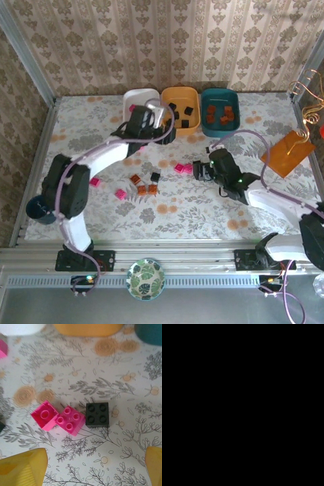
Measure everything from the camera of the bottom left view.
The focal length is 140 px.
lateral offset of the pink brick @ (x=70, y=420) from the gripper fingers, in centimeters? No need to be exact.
Probably 3 cm to the left.
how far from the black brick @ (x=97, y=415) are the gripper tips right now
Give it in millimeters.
About 94 mm from the black brick @ (x=97, y=415).
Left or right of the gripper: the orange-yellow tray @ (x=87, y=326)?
I'd say left.
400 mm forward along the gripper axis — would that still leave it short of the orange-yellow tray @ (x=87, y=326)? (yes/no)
no
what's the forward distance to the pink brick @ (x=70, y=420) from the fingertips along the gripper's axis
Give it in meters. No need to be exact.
Roughly 0.09 m.
